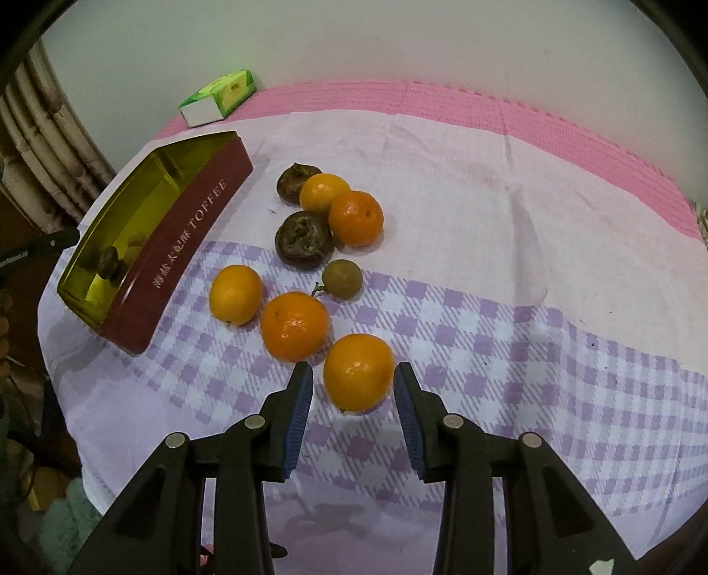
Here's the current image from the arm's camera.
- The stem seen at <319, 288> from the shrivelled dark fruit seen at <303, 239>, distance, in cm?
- 4 centimeters
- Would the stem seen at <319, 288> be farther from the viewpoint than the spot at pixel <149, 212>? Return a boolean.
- false
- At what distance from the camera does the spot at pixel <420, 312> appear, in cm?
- 16 centimeters
